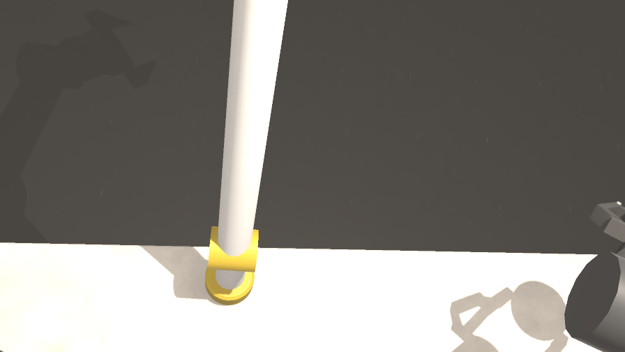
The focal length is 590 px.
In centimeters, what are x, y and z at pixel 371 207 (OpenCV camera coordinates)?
(18.1, 9.8, 182.4)

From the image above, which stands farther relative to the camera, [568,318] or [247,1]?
[247,1]

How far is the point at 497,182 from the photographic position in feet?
6.358

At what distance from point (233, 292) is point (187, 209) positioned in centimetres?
90.9

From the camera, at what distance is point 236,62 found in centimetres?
50.0

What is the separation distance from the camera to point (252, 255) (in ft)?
2.421

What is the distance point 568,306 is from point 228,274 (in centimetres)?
47.4

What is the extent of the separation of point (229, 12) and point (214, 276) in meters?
1.413

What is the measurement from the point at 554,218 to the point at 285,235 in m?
0.876

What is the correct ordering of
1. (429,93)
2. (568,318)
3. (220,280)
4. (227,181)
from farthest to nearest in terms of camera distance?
(429,93) → (220,280) → (227,181) → (568,318)

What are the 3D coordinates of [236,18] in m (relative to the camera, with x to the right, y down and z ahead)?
(-0.060, -0.124, 0.469)

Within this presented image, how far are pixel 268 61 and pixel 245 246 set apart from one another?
30.0cm

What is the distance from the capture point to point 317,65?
6.657ft

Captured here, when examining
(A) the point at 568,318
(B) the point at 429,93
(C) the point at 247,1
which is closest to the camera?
(A) the point at 568,318

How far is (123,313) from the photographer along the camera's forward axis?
85.0 centimetres

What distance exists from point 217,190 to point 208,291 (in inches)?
36.36

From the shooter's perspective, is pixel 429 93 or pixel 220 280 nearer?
pixel 220 280

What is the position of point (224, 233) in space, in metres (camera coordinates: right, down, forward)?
(-0.105, 0.068, 0.703)

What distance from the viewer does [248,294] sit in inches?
34.72

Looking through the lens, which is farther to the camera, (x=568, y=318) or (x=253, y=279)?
(x=253, y=279)

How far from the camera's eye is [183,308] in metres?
0.867

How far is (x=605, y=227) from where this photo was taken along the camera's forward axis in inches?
22.26

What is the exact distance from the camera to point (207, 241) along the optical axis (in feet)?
5.557
